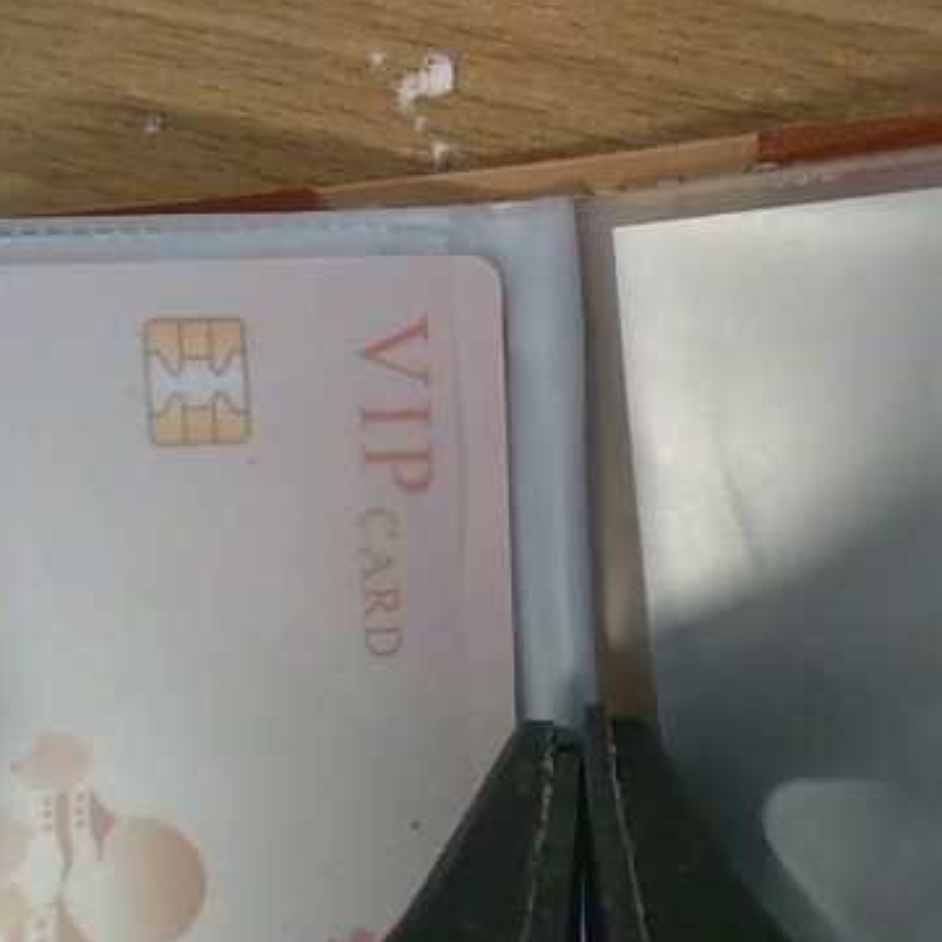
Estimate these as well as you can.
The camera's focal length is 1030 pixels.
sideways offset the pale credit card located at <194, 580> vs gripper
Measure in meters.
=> About 0.035 meters left, I think.
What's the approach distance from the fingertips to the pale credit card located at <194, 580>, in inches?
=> Approximately 0.2 inches.
